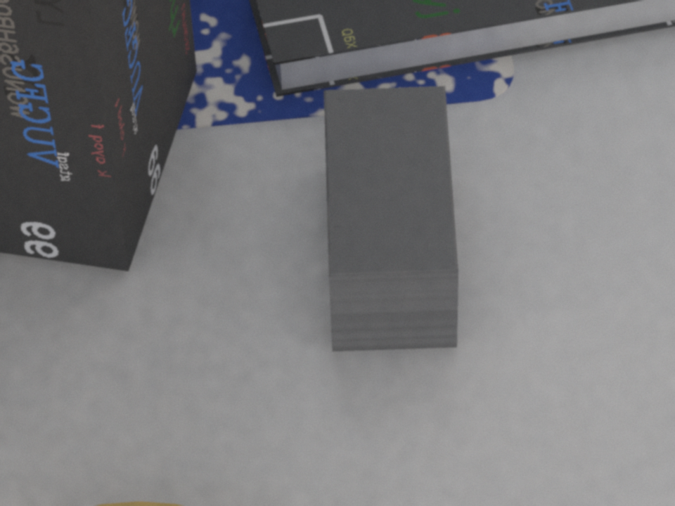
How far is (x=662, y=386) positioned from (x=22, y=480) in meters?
0.16

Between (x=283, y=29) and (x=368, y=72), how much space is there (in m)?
0.03

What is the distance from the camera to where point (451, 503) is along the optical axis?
60.2 centimetres

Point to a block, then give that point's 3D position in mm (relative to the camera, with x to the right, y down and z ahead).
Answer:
(390, 219), at (13, -8, 620)

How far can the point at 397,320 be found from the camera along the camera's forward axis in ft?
2.04

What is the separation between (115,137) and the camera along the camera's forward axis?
2.020ft

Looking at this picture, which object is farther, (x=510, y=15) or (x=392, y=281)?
(x=510, y=15)

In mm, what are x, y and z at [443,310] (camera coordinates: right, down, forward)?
(27, 15, 620)

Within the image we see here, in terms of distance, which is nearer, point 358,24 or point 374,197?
point 374,197

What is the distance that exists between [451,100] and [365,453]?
0.12 m

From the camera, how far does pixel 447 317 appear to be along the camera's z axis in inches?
24.50

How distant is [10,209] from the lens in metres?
0.64

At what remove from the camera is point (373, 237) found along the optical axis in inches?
24.24

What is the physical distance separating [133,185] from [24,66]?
0.191 feet

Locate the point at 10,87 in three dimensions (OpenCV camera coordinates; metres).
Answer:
(-0.080, -0.041, 0.603)

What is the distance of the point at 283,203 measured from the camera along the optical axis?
666mm

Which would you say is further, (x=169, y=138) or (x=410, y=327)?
(x=169, y=138)

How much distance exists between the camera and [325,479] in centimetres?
60.7
